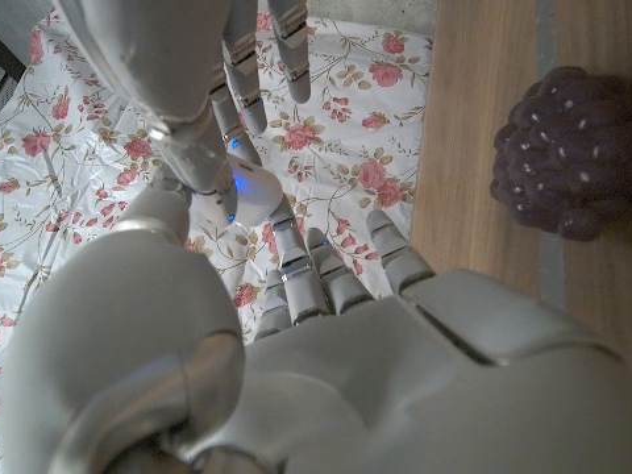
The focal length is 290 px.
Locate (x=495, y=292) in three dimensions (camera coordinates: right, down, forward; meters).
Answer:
(0.041, 0.012, 0.075)

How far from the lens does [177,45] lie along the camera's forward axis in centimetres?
6.9

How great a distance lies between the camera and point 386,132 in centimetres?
60.2

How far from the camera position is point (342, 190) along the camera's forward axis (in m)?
0.56

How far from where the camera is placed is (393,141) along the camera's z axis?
1.960 feet

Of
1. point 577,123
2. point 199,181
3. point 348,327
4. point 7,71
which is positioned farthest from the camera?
point 7,71

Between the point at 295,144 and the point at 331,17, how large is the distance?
1.088 ft

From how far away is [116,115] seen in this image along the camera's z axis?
55.1cm

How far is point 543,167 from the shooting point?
0.621 feet

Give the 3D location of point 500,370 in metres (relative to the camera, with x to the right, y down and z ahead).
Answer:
(0.033, 0.023, 0.059)

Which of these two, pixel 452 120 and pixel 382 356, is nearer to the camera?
pixel 382 356

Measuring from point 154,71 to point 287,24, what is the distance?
0.419 ft

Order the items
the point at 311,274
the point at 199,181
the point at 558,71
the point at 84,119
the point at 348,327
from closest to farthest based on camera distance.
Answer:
1. the point at 348,327
2. the point at 199,181
3. the point at 311,274
4. the point at 558,71
5. the point at 84,119

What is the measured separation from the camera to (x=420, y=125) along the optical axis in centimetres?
60.3

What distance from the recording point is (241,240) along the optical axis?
50.8 centimetres

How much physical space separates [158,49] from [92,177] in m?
0.59

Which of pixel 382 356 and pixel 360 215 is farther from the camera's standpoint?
pixel 360 215

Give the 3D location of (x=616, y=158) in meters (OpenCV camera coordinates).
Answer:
(0.146, -0.035, 0.171)

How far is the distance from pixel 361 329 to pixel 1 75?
1.75 meters

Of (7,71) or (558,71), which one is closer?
(558,71)

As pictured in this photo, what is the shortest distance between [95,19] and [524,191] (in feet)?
0.72

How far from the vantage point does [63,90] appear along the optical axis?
559 millimetres

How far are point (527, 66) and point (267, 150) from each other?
0.39 meters
